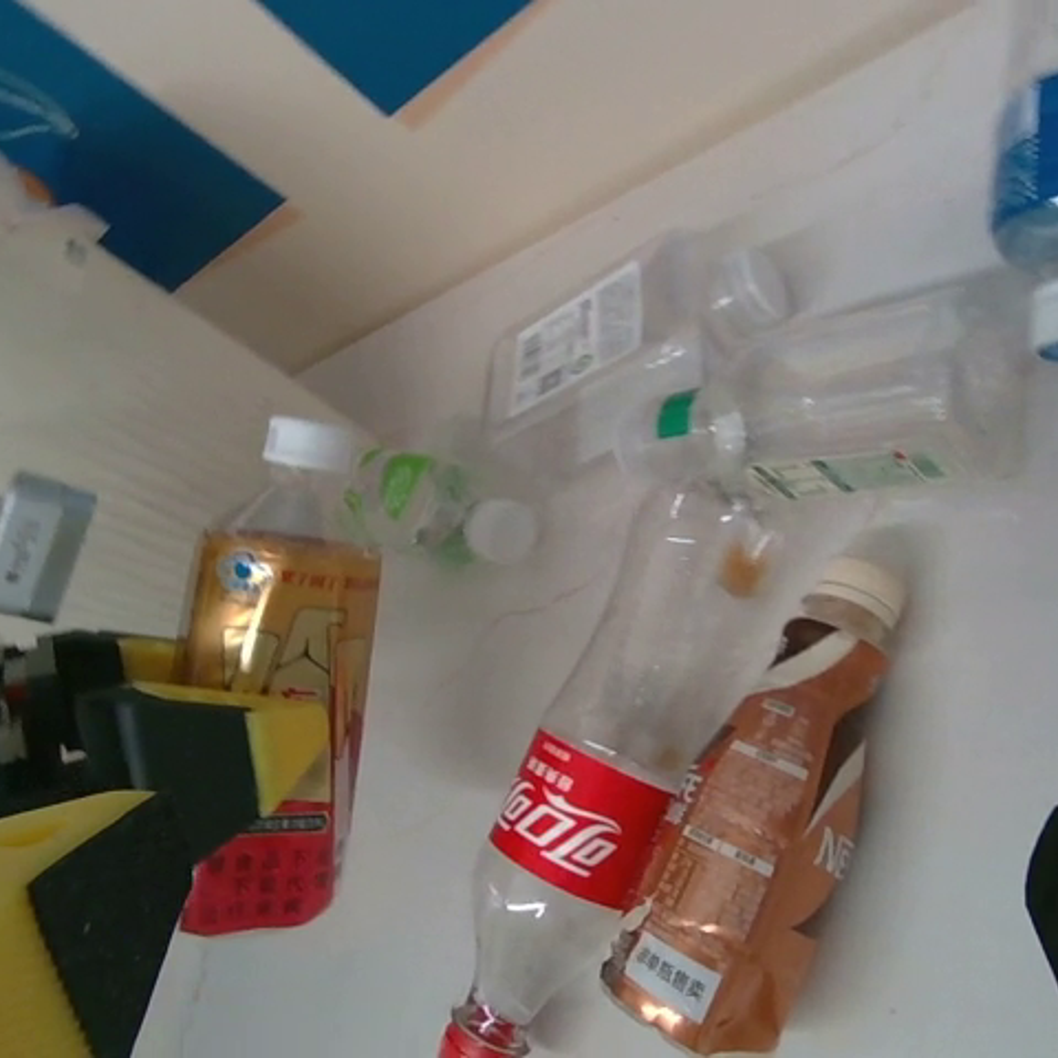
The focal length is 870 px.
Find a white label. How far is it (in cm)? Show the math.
Position in the image: (675, 979)
Edge pixels: (631, 954), (711, 1001)
Span in pixels = sqrt((711 - 631)^2 + (1001 - 954)^2) = 93 px
True span: about 2.6 cm
Depth = focal length * true span / span in pixels = 870 * 2.6 / 93 = 24.3 cm
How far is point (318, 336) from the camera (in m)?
0.775
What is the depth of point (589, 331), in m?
0.434
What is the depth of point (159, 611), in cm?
48.9
